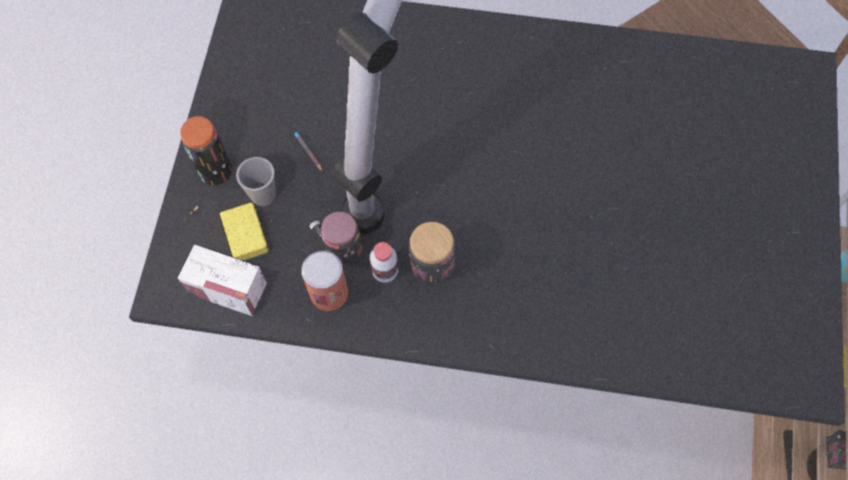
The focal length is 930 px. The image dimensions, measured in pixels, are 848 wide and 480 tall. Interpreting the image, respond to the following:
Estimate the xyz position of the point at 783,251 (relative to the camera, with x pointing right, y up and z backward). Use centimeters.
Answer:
(64.1, -2.1, -165.8)

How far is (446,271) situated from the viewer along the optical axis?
1.61m

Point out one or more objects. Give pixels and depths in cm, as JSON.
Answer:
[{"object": "sponge", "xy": [244, 233], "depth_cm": 164.9}, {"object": "box", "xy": [223, 280], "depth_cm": 156.5}]

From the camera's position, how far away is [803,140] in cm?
174.7

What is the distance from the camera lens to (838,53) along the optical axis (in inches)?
86.89

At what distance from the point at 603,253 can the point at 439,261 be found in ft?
1.02

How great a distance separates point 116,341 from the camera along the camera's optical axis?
8.295ft

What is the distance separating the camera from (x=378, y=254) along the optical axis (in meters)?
1.57

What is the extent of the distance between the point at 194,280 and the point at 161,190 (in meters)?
1.22

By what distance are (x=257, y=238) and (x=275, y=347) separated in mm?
925

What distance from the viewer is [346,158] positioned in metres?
1.49

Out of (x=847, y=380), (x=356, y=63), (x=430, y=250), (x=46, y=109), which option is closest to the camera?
(x=356, y=63)

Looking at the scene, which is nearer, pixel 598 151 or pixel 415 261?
pixel 415 261

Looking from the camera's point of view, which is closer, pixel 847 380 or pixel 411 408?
pixel 847 380

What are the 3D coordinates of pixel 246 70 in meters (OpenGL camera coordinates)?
(-0.348, 0.332, -1.824)

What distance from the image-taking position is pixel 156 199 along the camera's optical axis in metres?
2.70

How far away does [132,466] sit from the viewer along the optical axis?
2.40 meters

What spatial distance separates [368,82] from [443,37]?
0.58 metres
